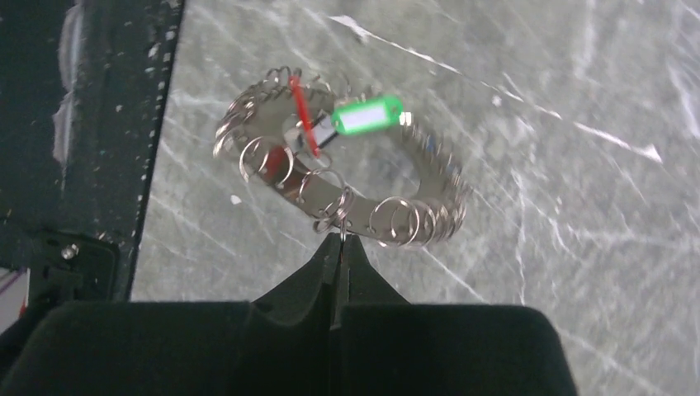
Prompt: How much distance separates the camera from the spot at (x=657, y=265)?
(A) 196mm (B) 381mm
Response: (B)

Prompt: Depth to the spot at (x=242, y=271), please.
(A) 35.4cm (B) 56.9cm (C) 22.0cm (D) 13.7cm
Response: (A)

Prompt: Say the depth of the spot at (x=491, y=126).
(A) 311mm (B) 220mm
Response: (A)

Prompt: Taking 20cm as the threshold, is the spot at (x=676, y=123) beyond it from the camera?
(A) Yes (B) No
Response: (A)

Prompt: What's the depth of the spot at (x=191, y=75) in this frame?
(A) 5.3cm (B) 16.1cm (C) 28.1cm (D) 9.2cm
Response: (C)

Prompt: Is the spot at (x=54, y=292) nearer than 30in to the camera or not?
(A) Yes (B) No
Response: (A)

